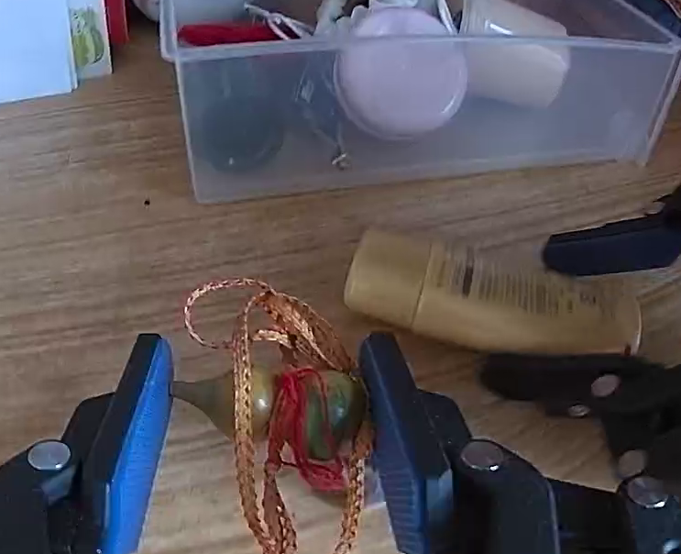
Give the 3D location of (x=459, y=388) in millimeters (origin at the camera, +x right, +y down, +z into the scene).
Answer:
(40, 37, 183)

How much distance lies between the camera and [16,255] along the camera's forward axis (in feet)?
0.653

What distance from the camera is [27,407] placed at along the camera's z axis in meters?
0.157

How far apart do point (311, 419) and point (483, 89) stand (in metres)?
0.173

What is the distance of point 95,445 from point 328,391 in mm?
44

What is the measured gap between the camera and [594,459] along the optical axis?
166 millimetres

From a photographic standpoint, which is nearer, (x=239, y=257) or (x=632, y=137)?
(x=239, y=257)

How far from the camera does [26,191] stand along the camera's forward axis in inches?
8.90

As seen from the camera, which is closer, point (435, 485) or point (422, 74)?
point (435, 485)

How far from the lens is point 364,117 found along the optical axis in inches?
8.61

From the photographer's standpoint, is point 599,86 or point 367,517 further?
point 599,86

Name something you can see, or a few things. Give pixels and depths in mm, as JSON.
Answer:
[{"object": "corded charm", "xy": [301, 407], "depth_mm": 103}, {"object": "bin", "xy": [414, 156], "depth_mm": 244}, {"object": "worktop", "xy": [13, 275], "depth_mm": 192}]

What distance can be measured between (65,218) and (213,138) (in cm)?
7.4

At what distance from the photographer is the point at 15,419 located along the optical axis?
15.3 centimetres

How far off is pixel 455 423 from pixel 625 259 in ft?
0.418

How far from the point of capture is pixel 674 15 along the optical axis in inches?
13.71

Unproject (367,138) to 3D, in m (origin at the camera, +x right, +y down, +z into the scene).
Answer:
(0.012, -0.057, 0.228)

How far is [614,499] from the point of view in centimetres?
7.7
